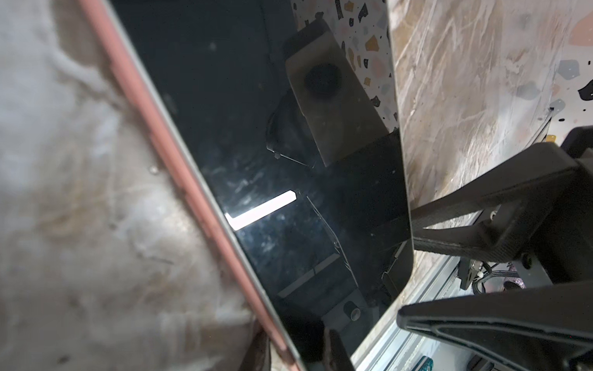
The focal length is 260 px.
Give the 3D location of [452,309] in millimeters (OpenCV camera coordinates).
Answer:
(59, 44, 96)

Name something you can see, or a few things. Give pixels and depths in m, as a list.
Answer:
- pink phone case (157, 124): 0.053 m

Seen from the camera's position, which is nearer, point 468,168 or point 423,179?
point 423,179

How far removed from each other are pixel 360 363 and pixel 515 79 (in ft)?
0.90

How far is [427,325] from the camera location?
0.346 ft

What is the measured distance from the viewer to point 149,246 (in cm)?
6.1

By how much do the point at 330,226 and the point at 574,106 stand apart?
615 mm

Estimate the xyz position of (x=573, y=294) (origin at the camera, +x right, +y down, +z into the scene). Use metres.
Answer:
(0.089, 0.033, 0.082)

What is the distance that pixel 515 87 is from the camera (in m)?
0.26

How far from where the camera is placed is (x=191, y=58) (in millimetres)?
52

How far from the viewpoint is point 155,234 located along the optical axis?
6.2 cm

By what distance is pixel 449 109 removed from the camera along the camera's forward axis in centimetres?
16.0

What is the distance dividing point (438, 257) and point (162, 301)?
0.22 m

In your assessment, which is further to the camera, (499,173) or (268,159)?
(499,173)

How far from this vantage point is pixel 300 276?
0.08 m

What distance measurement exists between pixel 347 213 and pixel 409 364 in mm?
203

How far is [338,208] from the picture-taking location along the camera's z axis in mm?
90

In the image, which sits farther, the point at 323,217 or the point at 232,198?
the point at 323,217
